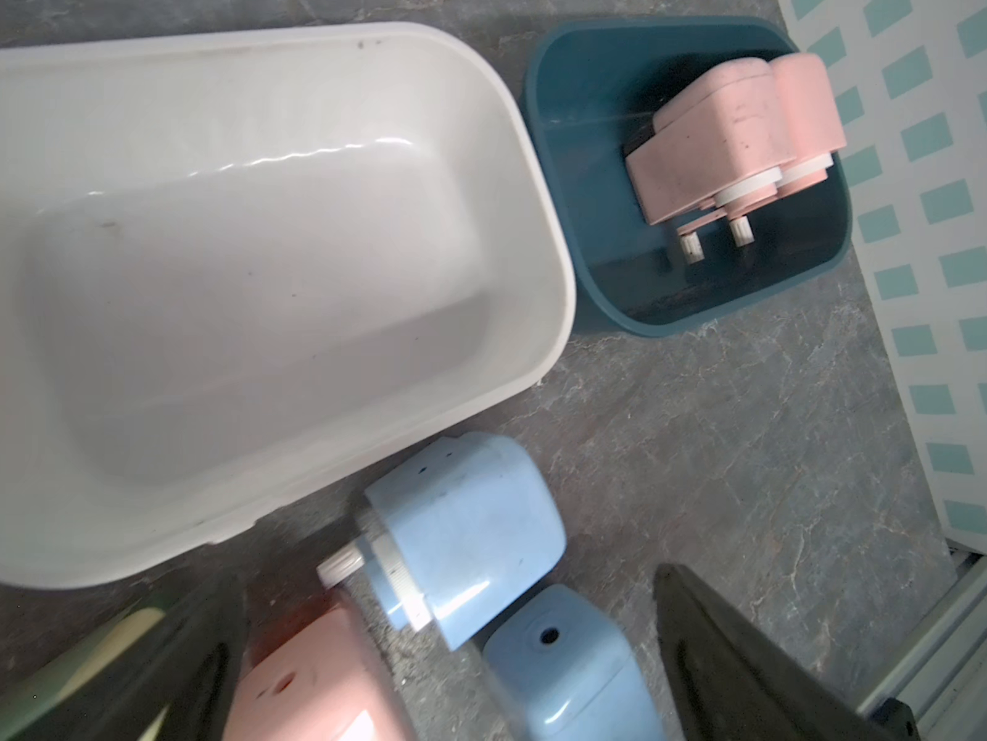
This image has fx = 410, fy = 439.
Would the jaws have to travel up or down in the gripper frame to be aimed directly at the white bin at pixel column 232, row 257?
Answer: Up.
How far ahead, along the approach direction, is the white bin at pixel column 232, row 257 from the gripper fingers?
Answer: 5.7 inches.
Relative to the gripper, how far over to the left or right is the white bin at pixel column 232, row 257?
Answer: 4.2 inches to the left.
